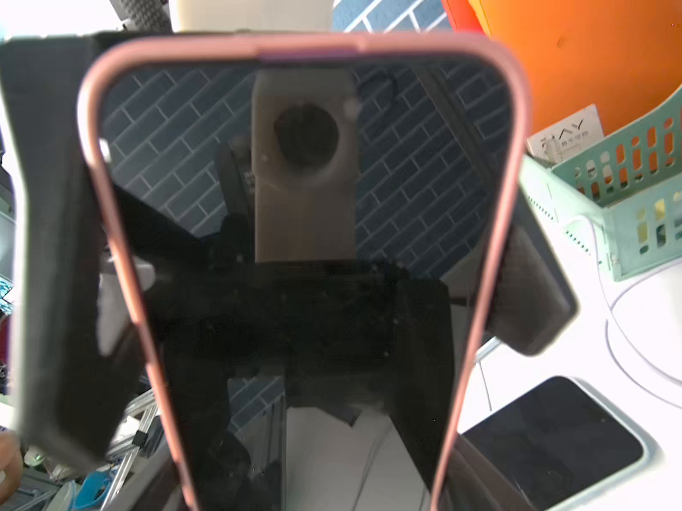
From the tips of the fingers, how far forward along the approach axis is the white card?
Approx. 10.9 inches.
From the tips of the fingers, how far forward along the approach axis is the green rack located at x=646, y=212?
Approx. 6.6 inches.
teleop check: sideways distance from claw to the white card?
Right: 11.0 inches.
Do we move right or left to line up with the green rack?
Right.
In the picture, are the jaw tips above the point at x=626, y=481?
Yes.
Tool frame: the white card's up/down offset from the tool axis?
Up: 2.7 inches.
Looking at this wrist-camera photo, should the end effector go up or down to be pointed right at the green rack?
Up.
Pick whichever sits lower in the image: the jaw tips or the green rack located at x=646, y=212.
The jaw tips.
